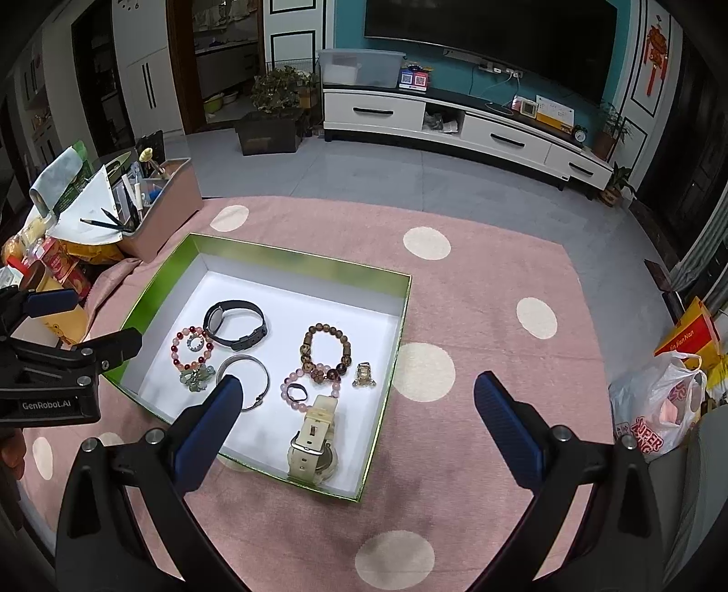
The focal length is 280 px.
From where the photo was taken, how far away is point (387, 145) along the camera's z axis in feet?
5.253

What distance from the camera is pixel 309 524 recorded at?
0.187 m

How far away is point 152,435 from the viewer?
0.060 m

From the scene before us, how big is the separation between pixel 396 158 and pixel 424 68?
65.1cm

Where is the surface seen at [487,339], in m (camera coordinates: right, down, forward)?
(0.153, 0.052, 0.310)

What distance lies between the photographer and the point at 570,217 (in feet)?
4.379

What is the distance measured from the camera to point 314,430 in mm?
191

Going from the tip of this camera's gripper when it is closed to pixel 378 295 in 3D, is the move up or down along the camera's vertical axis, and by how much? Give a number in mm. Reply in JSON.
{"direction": "up", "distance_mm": 37}

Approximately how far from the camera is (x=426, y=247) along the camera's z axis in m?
0.400

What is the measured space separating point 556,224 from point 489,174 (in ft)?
1.710

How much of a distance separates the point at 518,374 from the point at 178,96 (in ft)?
9.387

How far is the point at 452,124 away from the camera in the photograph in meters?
1.429

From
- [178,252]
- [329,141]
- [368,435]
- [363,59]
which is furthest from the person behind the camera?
[329,141]

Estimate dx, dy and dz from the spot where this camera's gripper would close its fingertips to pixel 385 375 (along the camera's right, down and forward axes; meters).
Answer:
(0.025, 0.046, 0.151)

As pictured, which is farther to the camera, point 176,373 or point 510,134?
point 510,134

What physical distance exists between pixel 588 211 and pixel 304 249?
2045 mm

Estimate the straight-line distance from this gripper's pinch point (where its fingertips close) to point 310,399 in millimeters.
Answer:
155

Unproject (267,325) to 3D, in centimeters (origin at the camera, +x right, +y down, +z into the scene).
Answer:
(-10.6, 3.5, 30.9)

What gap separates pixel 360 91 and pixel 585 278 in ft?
5.123

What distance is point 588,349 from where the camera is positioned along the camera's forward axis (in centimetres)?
30.0

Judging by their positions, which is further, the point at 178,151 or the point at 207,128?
the point at 207,128

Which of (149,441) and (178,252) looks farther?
(178,252)

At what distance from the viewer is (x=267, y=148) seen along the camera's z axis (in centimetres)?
149.8

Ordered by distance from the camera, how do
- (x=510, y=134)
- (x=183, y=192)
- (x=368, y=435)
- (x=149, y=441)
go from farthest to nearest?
(x=510, y=134) → (x=183, y=192) → (x=368, y=435) → (x=149, y=441)

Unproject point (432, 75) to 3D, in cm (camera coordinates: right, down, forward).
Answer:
(46.9, -143.3, 137.0)

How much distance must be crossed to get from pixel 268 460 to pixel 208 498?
81mm

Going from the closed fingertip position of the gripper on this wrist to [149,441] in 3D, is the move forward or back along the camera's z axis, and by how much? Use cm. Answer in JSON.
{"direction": "back", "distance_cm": 7.2}
